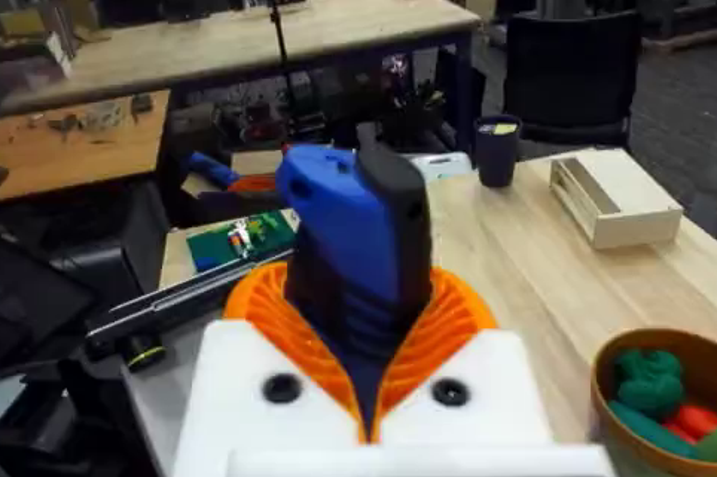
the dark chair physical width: 0.45 m
